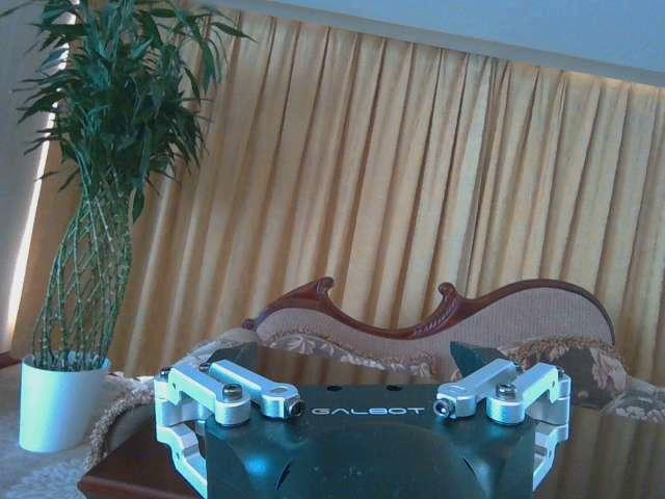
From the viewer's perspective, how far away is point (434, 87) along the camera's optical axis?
2432 mm

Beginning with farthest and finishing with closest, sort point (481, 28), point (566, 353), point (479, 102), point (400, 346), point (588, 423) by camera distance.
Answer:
point (479, 102) → point (481, 28) → point (400, 346) → point (566, 353) → point (588, 423)

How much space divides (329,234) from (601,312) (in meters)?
1.426

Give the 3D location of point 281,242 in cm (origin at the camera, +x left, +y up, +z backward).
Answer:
(31.5, 7.0, -243.5)

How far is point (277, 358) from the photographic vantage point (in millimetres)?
659

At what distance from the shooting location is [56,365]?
5.606 feet

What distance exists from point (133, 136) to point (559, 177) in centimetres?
231.0

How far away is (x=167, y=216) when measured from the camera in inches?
95.52

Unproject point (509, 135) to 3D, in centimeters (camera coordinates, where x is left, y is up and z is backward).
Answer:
(-105.1, 71.2, -244.0)

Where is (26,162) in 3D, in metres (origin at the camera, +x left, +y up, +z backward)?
(1.726, 0.515, -2.276)

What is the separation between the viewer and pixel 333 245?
7.966ft

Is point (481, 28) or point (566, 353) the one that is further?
point (481, 28)

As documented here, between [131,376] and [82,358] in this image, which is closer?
[82,358]

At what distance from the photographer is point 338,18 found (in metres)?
2.349

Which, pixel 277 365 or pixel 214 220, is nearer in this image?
pixel 277 365

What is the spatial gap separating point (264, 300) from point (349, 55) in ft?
5.075

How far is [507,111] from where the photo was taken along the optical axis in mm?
2444

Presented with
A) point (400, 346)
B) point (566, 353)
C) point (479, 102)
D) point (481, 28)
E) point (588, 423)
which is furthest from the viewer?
point (479, 102)

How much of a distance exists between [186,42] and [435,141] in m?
1.581

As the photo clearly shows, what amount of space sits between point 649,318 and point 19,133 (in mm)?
3704

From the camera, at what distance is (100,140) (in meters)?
1.654

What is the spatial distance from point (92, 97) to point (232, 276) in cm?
117.4

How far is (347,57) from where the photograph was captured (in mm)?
2438
